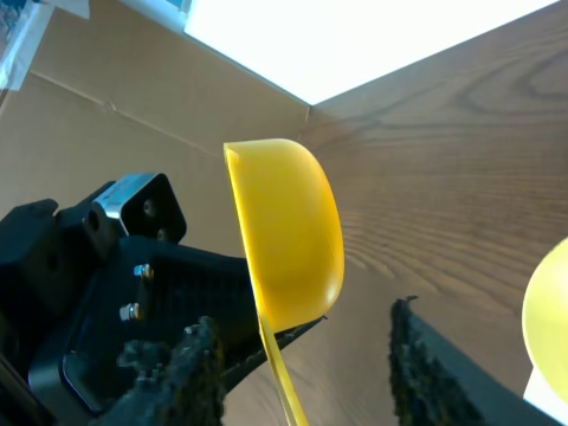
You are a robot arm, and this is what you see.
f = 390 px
Q: How far are the tips of the gripper jaws from the glossy yellow scoop at pixel (281, 187) (metres)?
A: about 0.051 m
